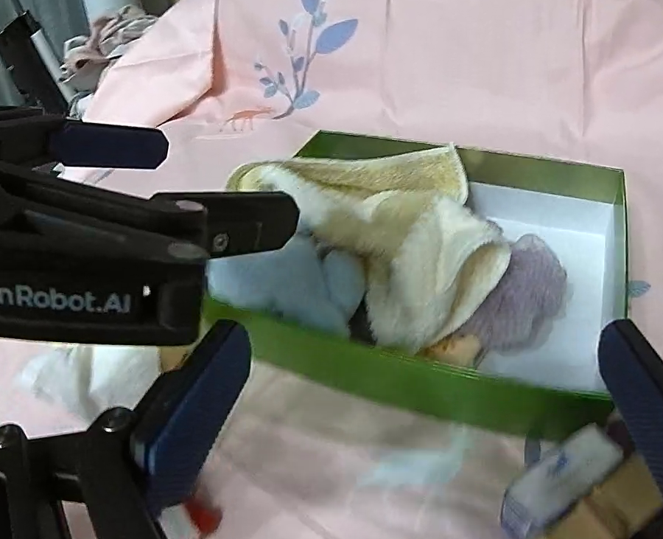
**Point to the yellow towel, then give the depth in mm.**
(396,217), 261 millimeters

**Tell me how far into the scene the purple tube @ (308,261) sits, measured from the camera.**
I can't tell, because I don't see any purple tube.

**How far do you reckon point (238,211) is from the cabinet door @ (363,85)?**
I can't tell, because I don't see any cabinet door.

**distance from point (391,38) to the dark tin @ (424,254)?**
This photo doesn't show any dark tin.

